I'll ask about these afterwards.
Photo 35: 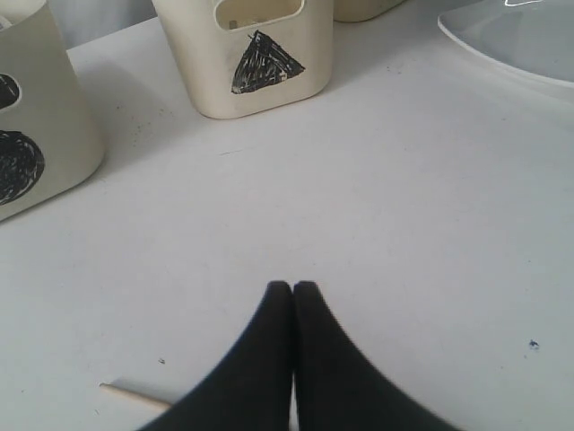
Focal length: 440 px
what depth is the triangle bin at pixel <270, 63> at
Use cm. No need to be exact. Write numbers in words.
forty-two centimetres
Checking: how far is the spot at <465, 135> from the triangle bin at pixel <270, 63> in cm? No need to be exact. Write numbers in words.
nineteen centimetres
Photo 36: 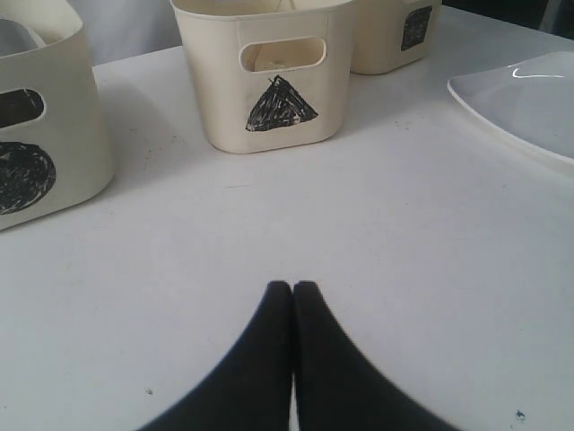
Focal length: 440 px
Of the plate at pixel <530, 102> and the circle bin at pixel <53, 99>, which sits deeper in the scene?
the plate
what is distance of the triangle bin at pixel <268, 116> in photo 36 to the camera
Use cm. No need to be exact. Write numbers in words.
forty-four centimetres
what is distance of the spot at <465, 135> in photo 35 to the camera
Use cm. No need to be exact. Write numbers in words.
thirty-nine centimetres
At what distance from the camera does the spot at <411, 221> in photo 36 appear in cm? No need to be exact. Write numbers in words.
thirty-seven centimetres
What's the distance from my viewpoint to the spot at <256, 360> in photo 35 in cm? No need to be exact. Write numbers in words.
eight centimetres
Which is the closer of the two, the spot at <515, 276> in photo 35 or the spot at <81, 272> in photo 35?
the spot at <515, 276> in photo 35
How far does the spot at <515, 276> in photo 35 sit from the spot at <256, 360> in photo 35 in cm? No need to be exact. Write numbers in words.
twenty-four centimetres
